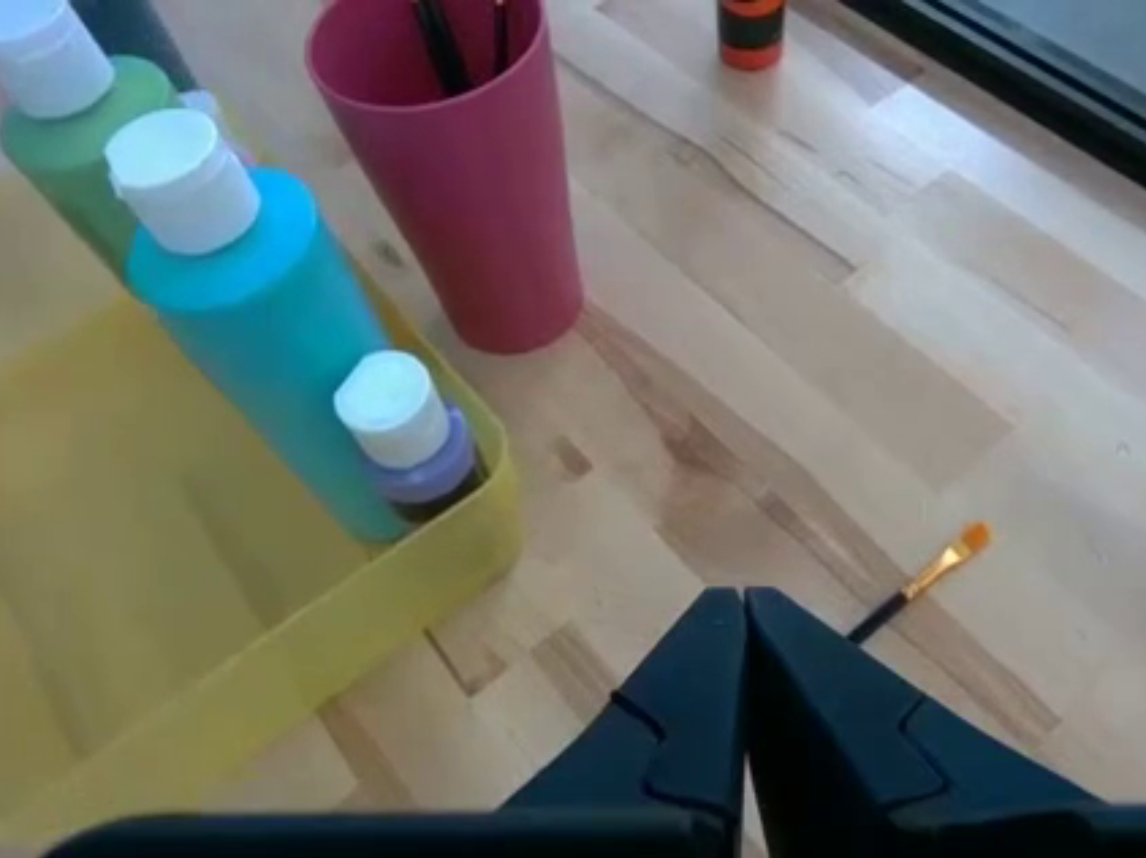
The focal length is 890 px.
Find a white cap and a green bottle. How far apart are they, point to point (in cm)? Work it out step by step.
White cap: pixel (180, 177), depth: about 19.4 cm
Green bottle: pixel (85, 93), depth: about 23.9 cm
Gap across the image: about 6.5 cm
Depth gap = 23.9 - 19.4 = 4.5 cm
Total distance = sqrt(gap across the image^2 + depth gap^2) = sqrt(6.5^2 + 4.5^2) = 7.9 cm
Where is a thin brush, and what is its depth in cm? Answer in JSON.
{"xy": [970, 544], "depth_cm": 31.4}
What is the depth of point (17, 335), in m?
0.386
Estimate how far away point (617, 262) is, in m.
0.391
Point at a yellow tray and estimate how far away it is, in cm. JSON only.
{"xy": [120, 601], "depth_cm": 32.7}
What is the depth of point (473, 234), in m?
0.302
